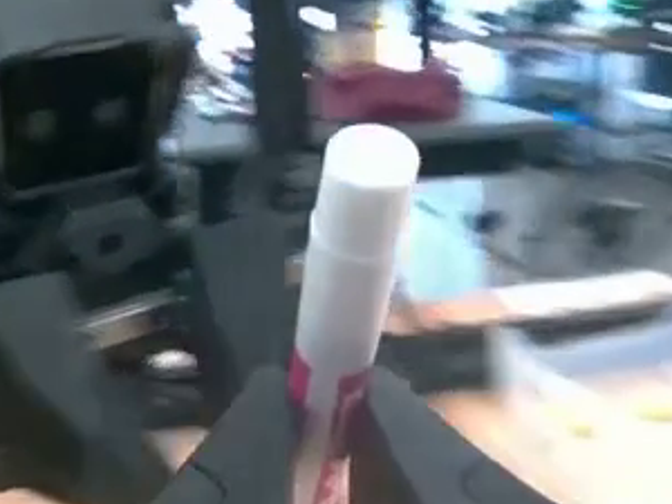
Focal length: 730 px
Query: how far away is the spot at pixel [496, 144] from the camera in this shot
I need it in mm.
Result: 924 mm
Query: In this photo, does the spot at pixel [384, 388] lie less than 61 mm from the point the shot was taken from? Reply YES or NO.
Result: NO
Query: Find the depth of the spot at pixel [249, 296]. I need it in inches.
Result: 7.1 in
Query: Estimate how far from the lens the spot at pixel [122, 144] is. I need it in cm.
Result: 19.1 cm
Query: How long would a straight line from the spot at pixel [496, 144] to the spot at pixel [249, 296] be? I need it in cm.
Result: 78.8 cm
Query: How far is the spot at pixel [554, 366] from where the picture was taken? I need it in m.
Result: 0.499 m
